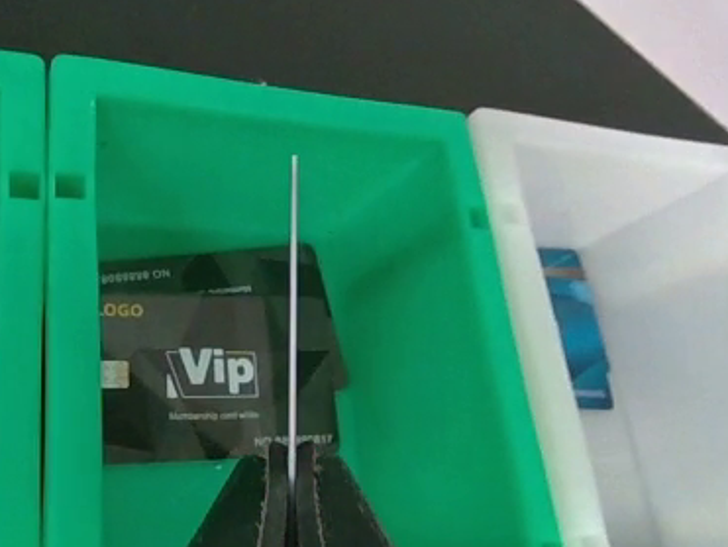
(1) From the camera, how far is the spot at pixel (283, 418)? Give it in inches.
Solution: ~9.9 in.
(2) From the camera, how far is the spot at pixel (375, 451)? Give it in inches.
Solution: ~9.8 in.
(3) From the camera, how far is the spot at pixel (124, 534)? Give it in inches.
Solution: ~8.6 in.
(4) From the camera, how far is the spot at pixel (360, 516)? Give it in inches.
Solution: ~3.0 in.
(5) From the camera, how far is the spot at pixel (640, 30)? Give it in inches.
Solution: ~17.0 in.
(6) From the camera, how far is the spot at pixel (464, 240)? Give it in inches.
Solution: ~8.5 in.
